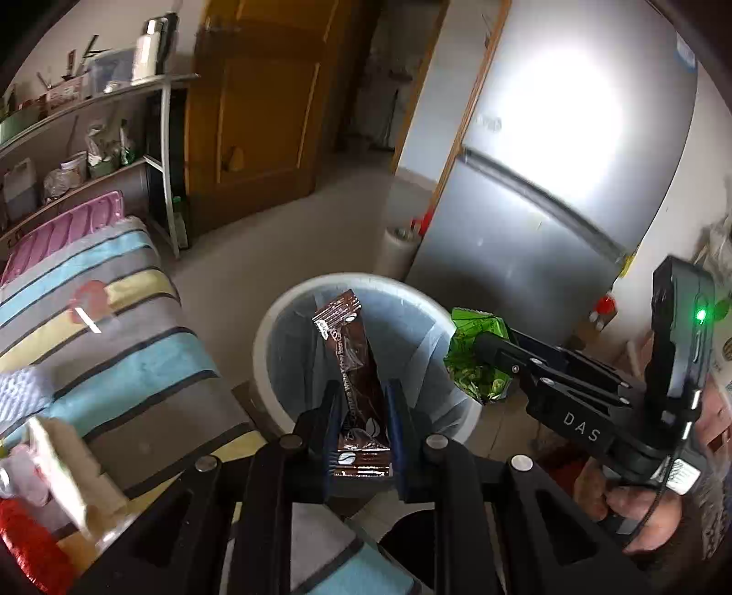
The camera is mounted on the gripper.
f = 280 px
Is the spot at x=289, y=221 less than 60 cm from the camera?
no

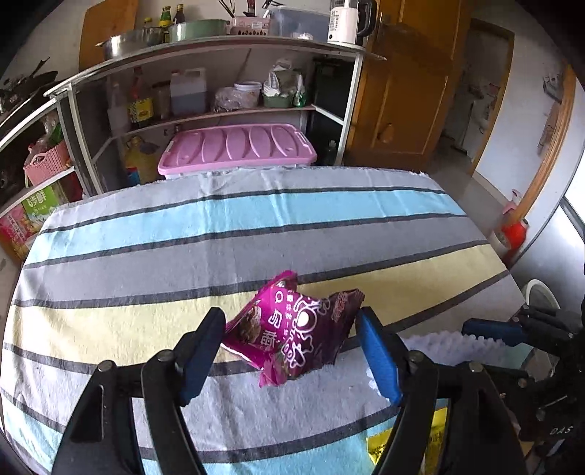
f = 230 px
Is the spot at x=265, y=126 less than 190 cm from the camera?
yes

